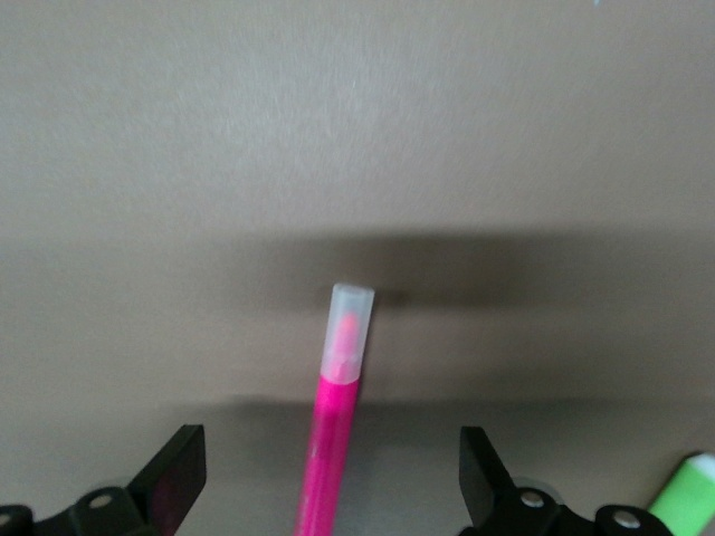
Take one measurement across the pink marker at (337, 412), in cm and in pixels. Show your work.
Actual size ≈ 1.6 cm
Edges: (314, 408), (353, 415)
Size in pixels = √((353 − 314)² + (415 − 408)²) = 40 px
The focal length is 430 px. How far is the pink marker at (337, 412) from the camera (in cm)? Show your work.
Distance from the camera = focal length × actual size / size in pixels = 430 × 1.6 / 40 = 17.2 cm
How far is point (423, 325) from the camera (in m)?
0.168
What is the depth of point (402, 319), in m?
0.168
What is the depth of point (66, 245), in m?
0.168
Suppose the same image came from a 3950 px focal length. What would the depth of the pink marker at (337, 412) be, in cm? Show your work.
Distance from the camera = focal length × actual size / size in pixels = 3950 × 1.6 / 40 = 158.0 cm
